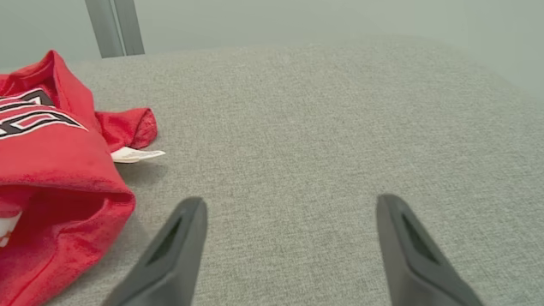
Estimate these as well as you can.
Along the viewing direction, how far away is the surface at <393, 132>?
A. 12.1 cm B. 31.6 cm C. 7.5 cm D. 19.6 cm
B
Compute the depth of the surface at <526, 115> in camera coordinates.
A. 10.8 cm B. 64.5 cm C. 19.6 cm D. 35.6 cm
D
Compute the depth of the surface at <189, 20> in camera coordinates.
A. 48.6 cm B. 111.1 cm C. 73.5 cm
C
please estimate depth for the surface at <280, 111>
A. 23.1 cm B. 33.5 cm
B
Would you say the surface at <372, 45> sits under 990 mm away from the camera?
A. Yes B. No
A
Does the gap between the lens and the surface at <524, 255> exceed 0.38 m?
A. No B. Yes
A
